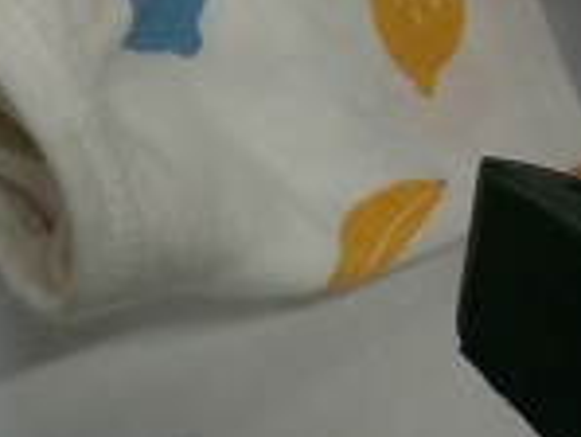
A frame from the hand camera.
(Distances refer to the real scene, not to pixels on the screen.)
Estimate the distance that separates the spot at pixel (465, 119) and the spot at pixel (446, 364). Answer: about 5.1 centimetres
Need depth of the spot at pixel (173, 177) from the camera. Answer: about 12.1 centimetres
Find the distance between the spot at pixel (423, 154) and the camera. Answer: about 17.9 centimetres
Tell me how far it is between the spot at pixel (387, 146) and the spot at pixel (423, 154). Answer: about 0.9 centimetres
